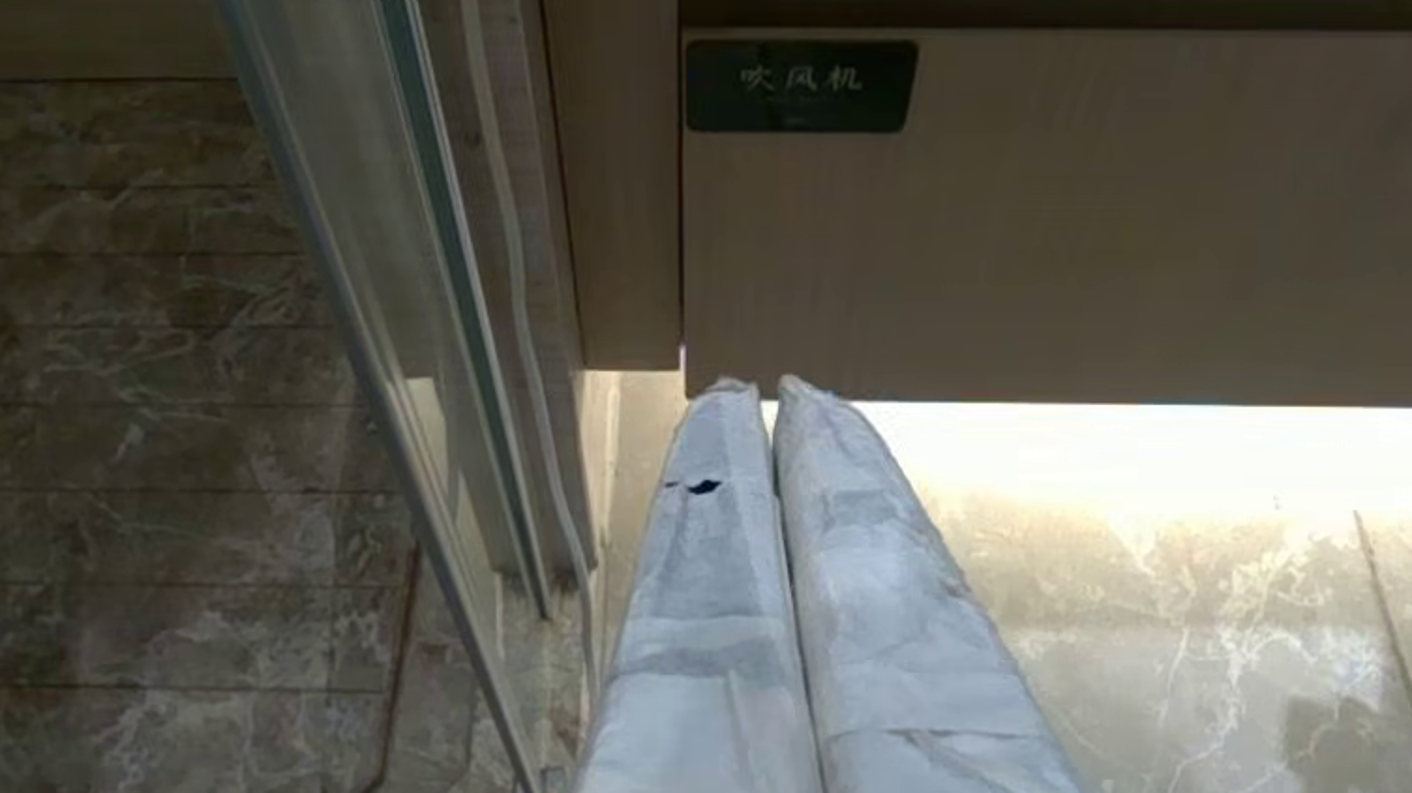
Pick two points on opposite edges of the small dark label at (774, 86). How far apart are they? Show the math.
Actual span ≈ 9.7 cm
Endpoints: (687, 86), (912, 86)
Apparent span = 912 - 687 = 225 px
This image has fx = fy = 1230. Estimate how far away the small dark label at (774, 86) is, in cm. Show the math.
Distance from the camera = focal length * actual span / apparent span = 1230 * 9.7 / 225 = 53.0 cm
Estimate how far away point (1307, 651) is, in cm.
78.5
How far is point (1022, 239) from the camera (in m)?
0.60
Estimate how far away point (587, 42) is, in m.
0.51
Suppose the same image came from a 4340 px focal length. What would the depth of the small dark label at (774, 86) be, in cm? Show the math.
Distance from the camera = focal length * actual span / apparent span = 4340 * 9.7 / 225 = 187.1 cm
